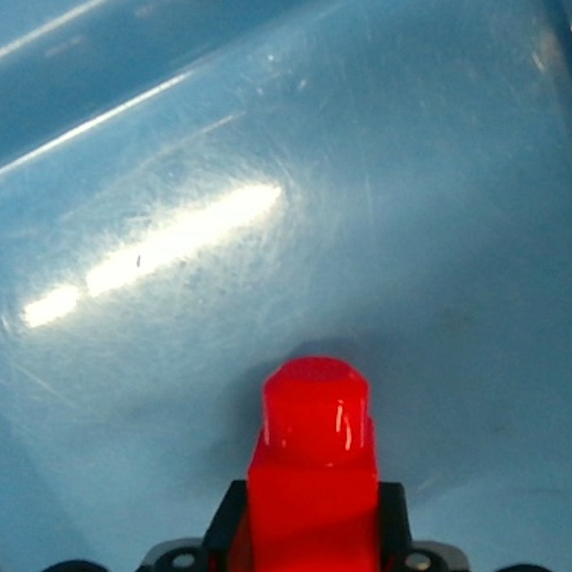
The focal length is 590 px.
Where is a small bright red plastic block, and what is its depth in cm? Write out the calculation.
Location: (314, 463)
Endpoints: (248, 482), (376, 479)
Size in the image = sqrt((376 - 248)^2 + (482 - 479)^2) = 128 px
Physical size: about 3.0 cm
Distance = focal length * physical size / size in the image = 590 * 3.0 / 128 = 13.8 cm
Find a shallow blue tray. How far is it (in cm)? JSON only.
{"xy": [496, 177], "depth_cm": 15.2}
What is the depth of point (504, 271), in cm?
15.9
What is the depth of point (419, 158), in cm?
15.1
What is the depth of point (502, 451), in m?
0.173
